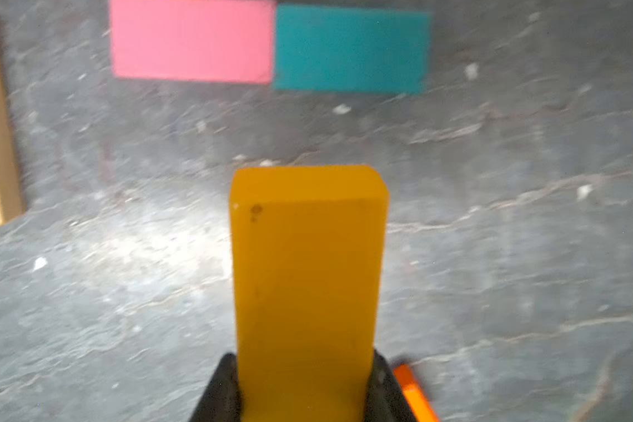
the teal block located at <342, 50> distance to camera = 0.148 meters
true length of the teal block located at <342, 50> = 0.061 meters
